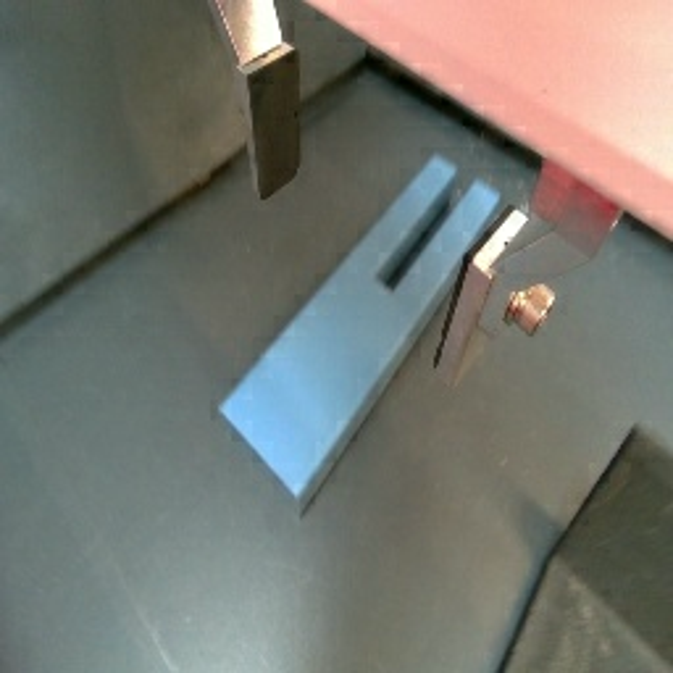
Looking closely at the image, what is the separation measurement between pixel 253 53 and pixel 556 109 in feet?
0.298

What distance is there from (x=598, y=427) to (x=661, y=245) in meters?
0.101

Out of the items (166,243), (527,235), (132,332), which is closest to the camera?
(527,235)

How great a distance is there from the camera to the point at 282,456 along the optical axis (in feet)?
0.464

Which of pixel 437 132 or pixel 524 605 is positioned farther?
pixel 437 132

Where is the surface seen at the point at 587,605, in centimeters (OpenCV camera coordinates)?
(8.1, 6.3, 12.8)

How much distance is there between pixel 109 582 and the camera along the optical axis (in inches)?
5.38

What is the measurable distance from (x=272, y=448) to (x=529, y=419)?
0.104m

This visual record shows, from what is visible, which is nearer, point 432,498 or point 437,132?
point 432,498

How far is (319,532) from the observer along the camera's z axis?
0.145 meters

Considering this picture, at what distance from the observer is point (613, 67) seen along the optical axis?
0.186ft

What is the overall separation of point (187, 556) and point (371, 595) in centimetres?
6.3

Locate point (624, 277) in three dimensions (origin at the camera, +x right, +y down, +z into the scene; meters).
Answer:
(0.146, -0.023, 0.201)

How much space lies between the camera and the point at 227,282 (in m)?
0.197

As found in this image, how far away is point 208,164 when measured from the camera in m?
0.222

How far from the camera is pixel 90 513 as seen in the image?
0.482 ft

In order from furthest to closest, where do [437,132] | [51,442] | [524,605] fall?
[437,132], [51,442], [524,605]

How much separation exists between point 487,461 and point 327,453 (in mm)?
63

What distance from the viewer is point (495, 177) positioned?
0.769 feet

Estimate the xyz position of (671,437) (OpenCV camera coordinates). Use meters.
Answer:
(0.137, 0.029, 0.162)

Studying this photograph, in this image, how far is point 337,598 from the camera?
135 millimetres

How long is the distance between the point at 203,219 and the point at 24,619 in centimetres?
14.6

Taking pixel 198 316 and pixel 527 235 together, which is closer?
pixel 527 235
